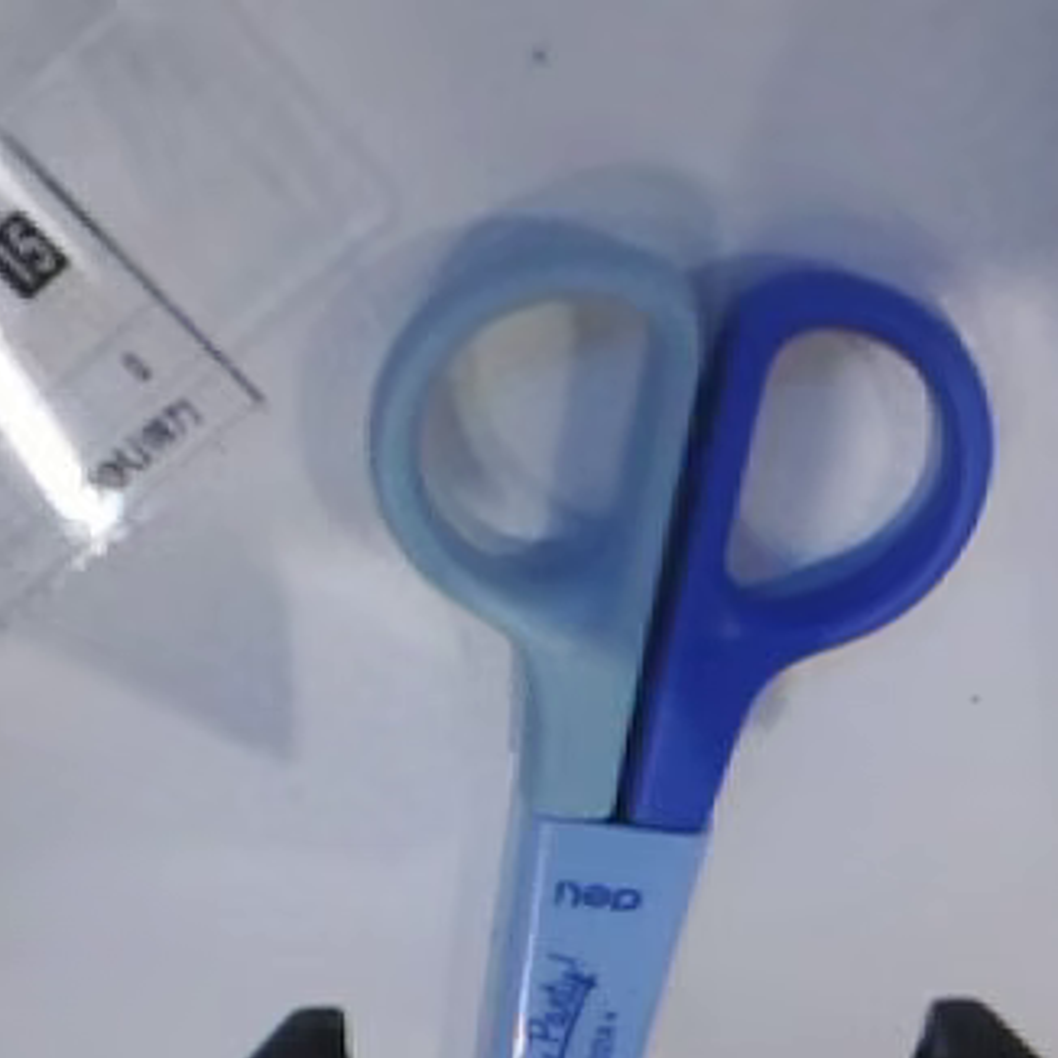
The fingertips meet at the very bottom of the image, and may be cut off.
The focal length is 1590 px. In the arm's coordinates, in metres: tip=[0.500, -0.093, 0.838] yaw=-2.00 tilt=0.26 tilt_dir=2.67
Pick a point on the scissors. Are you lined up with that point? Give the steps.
Scissors: pixel (647, 650)
Where the gripper would land: (623, 747)
Error right in the image ≈ 0.003 m
Error up in the image ≈ 0.008 m
Image right, in the arm's axes = (cos(yaw), sin(yaw)) = (cos(-2.00), sin(-2.00)) = (-0.416, -0.909)
Image up, in the arm's axes = (-sin(yaw), cos(yaw)) = (0.909, -0.416)
Move = error right × image right + error up × image up = 0.003 × (-0.416, -0.909) + 0.008 × (0.909, -0.416) = (0.006, -0.006) m
New position = tip + move = (0.500, -0.093) + (0.006, -0.006) = (0.506, -0.099) m
Length of the move = √(0.006² + (-0.006)²) = 0.008 m
Lined up (within 0.02 m)? 0.008 < 0.02, so yes
